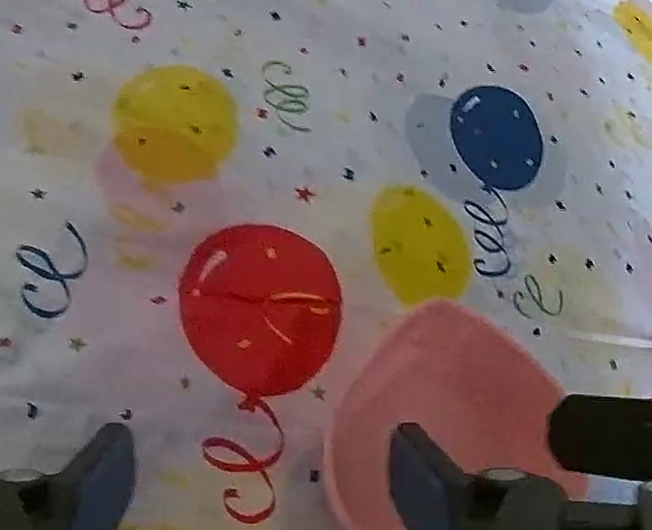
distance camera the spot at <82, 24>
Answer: The spot at <82, 24> has a depth from the camera of 22.3cm.
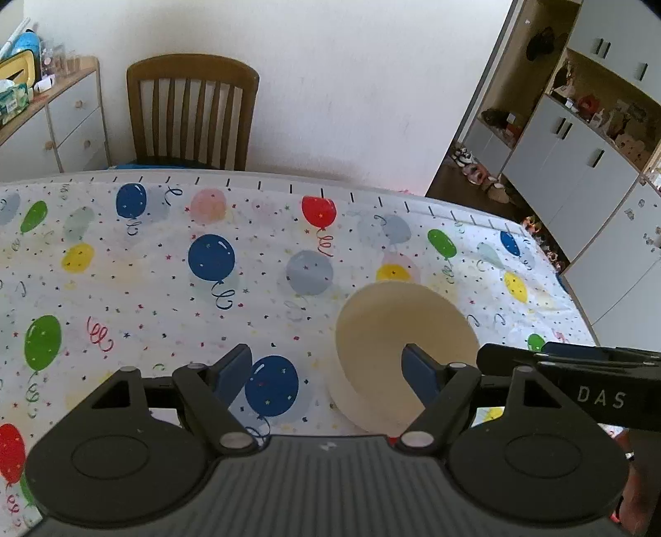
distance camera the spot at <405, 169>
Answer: The spot at <405, 169> has a depth from the camera of 115.7cm.
